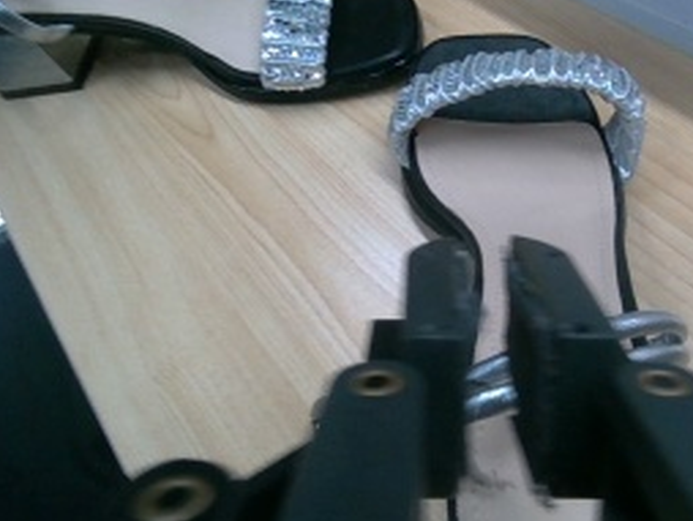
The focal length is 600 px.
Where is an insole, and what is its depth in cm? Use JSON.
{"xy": [519, 178], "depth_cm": 23.5}
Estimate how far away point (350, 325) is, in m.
0.222
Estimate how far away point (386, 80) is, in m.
0.290
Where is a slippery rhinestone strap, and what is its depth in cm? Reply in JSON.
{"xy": [298, 1], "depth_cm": 27.4}
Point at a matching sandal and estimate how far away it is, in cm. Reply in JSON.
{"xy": [298, 39], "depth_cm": 27.2}
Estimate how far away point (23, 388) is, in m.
0.229
